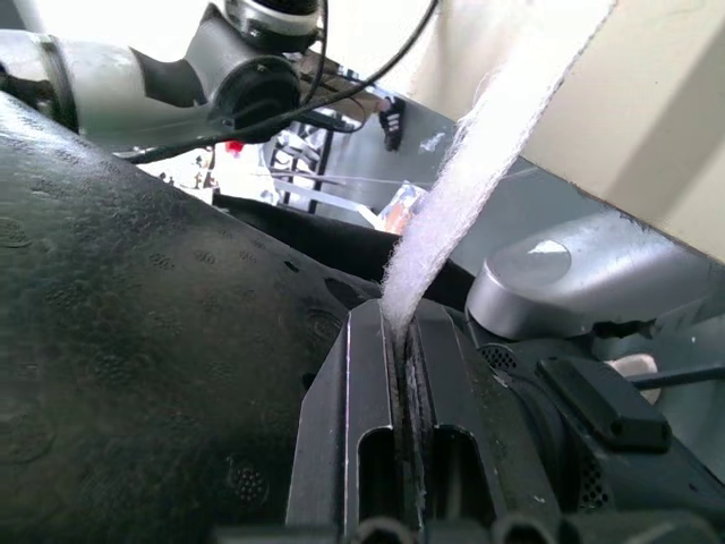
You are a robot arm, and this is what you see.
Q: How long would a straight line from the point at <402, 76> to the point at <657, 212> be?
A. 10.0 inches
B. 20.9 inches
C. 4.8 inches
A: A. 10.0 inches
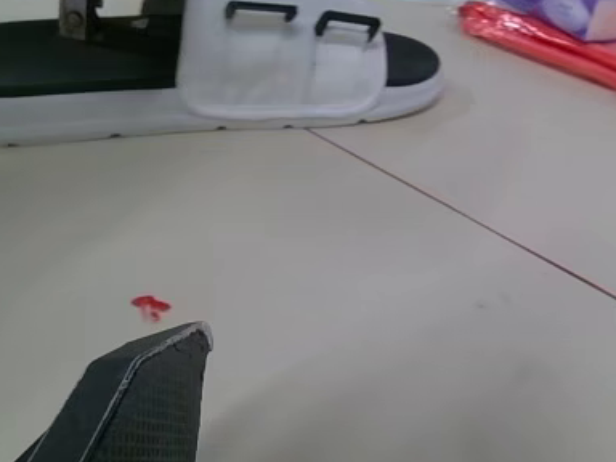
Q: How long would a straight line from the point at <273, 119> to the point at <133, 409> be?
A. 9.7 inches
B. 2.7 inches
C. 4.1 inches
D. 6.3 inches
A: A. 9.7 inches
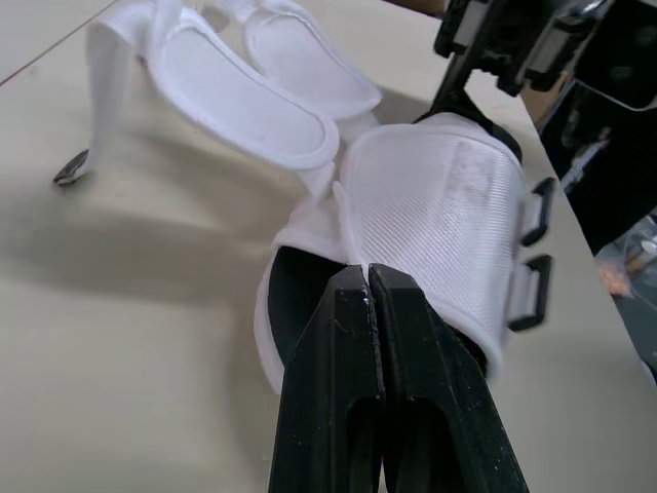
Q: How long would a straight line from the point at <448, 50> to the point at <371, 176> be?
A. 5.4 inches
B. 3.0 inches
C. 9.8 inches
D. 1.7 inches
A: B. 3.0 inches
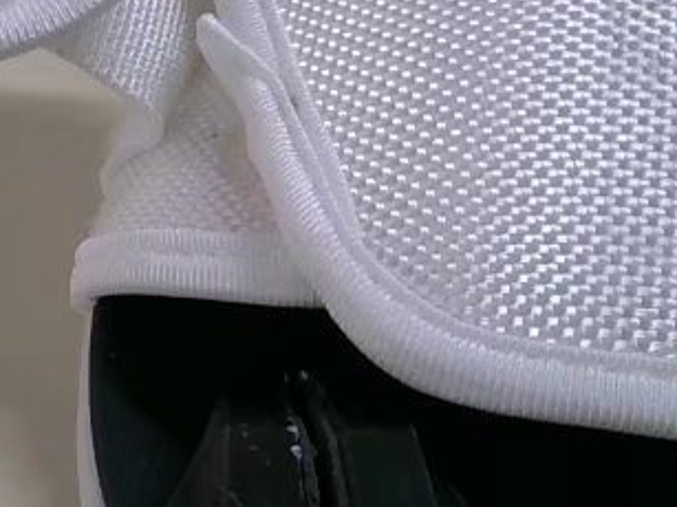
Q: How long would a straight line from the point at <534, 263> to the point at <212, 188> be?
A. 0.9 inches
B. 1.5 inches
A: B. 1.5 inches
